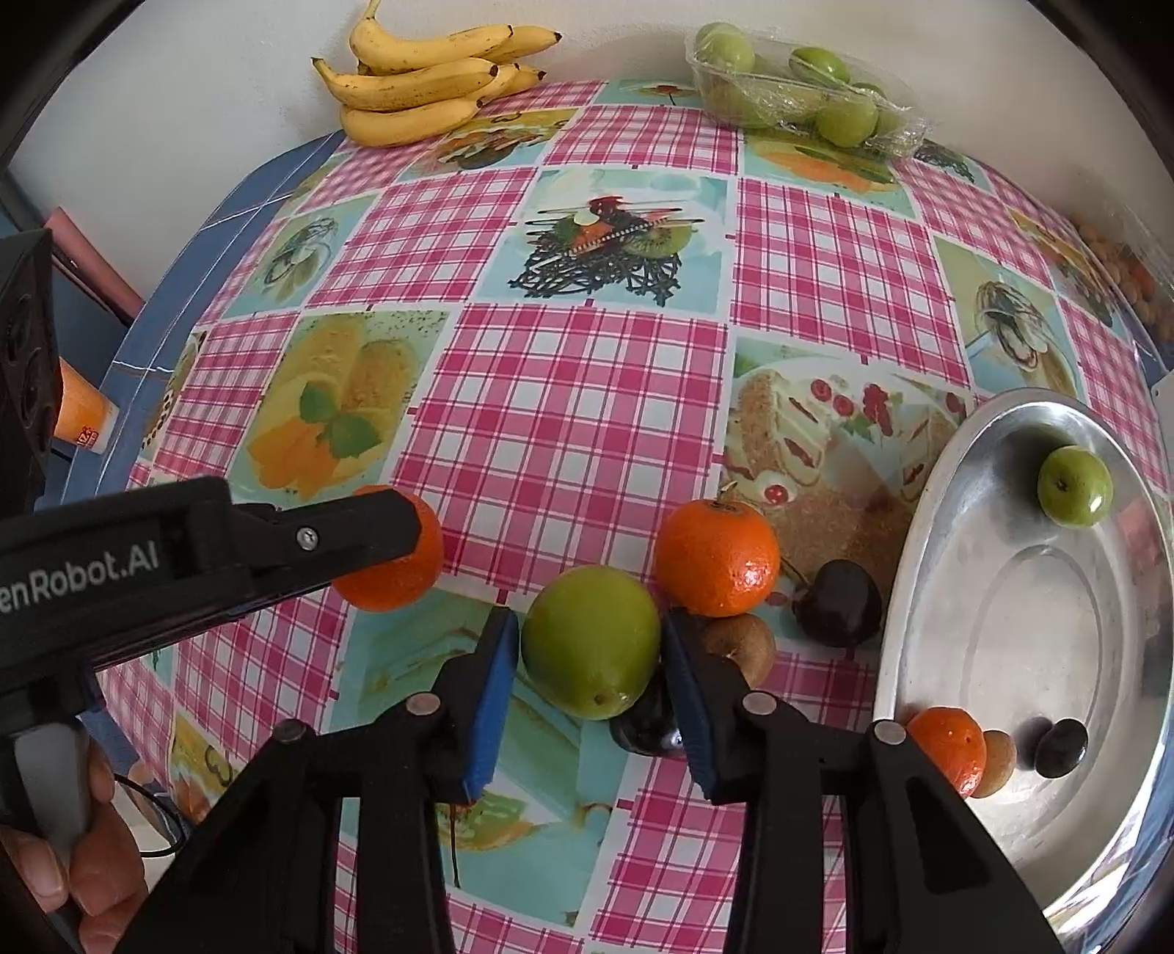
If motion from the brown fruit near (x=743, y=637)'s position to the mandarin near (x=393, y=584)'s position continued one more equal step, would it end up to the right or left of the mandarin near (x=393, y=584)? left
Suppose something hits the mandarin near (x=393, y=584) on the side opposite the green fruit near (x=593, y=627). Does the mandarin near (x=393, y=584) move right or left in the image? right
